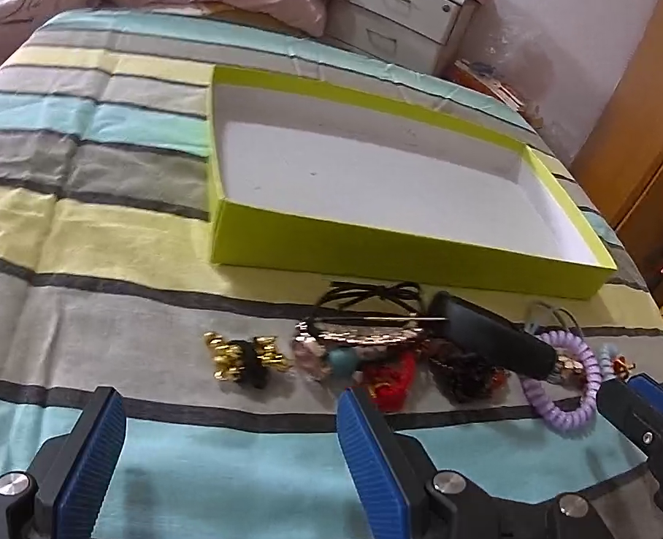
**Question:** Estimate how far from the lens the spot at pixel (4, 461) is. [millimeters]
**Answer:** 101 millimeters

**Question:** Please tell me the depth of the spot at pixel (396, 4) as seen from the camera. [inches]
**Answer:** 46.6 inches

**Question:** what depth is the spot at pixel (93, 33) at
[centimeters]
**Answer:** 32.8 centimeters

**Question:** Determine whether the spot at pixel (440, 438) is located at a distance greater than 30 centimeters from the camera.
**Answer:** No

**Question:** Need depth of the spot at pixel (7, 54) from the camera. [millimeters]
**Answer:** 479 millimeters

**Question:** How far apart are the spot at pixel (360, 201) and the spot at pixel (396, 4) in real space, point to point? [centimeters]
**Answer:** 120.8 centimeters

